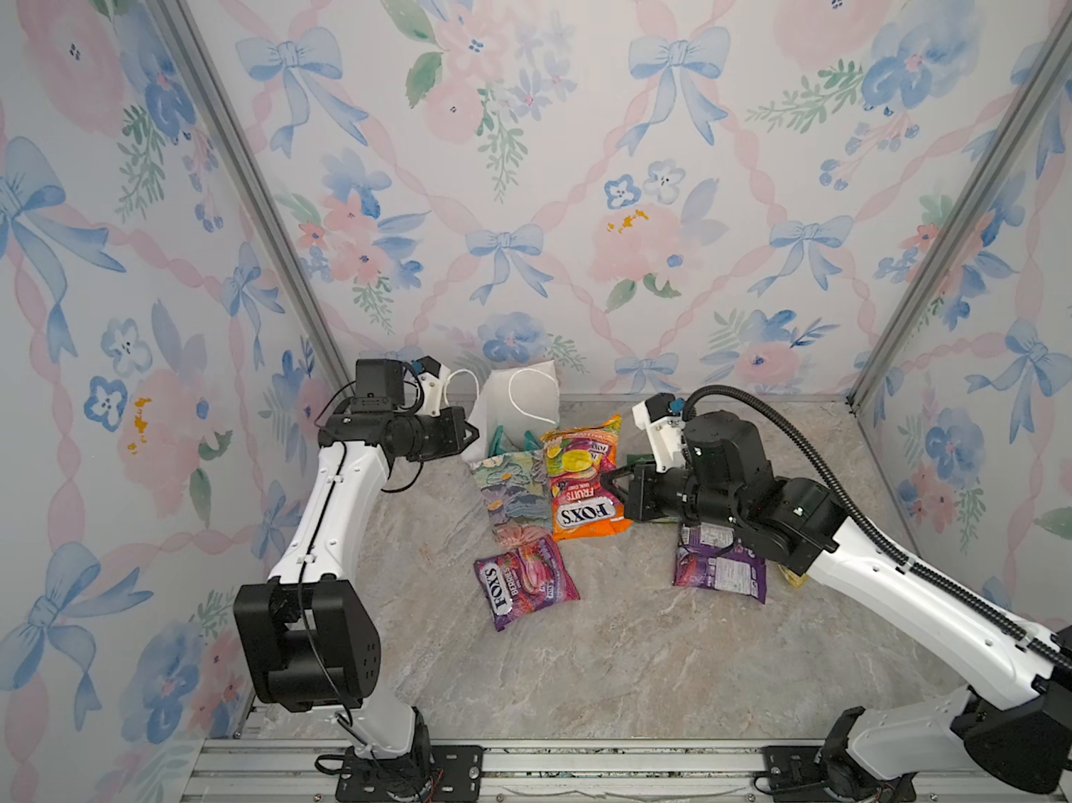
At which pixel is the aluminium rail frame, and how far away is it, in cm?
(326, 790), 74.2 cm
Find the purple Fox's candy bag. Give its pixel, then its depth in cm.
(521, 582), 90.5 cm
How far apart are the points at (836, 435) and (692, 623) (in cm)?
56.8
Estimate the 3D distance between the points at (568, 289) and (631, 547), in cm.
52.4
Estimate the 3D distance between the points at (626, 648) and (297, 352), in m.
0.85
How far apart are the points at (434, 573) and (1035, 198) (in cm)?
113.3
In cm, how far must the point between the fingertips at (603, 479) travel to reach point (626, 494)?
4.1
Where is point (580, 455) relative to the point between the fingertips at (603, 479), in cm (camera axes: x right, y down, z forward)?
-3.0, -3.2, 1.7
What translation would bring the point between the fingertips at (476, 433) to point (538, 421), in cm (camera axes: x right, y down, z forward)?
10.2, -1.8, -1.7
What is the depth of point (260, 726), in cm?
79.8
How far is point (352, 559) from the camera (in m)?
0.50
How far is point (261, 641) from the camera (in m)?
0.44
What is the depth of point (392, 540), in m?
0.99
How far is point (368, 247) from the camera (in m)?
0.98
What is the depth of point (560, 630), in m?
0.89
